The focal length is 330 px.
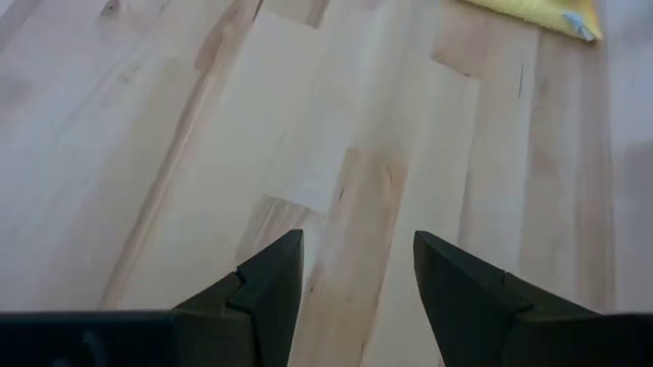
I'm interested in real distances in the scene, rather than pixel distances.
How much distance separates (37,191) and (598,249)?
0.357 m

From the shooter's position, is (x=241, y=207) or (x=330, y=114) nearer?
(x=241, y=207)

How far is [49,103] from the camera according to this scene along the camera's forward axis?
186 millimetres

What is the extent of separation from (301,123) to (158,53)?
100 mm

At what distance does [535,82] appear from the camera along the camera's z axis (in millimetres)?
266

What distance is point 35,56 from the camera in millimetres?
191

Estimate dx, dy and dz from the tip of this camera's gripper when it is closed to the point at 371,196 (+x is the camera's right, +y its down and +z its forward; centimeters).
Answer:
(1.7, -1.3, 10.1)

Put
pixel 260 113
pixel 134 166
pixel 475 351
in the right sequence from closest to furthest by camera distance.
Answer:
pixel 475 351
pixel 134 166
pixel 260 113

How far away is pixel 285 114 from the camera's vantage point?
21.4cm

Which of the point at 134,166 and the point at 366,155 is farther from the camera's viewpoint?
the point at 366,155

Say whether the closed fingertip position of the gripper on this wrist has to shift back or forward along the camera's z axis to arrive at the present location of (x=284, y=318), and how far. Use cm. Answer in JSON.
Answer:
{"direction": "back", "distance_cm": 3.0}

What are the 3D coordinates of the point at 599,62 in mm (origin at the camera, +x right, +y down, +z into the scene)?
(238, -109, 288)

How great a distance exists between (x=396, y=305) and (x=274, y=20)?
0.676 feet

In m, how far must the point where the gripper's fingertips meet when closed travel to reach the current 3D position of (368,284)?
0.096

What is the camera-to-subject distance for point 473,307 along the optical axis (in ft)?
0.228

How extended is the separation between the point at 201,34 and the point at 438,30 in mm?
177

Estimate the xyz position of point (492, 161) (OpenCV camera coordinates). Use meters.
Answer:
(0.118, -0.018, 0.237)

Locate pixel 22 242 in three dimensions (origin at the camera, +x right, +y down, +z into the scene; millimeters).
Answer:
(-155, 28, 166)

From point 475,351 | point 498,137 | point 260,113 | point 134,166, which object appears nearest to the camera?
point 475,351

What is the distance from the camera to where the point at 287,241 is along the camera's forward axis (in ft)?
0.310

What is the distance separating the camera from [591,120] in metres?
0.268

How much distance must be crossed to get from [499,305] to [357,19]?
9.34 inches

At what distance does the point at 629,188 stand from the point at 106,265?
1.194 ft

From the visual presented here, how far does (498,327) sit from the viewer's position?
6.1cm

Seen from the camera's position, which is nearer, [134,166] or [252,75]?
[134,166]

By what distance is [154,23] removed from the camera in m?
0.212

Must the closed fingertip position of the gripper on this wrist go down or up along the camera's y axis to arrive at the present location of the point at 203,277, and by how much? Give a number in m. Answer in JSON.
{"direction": "down", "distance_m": 0.031}
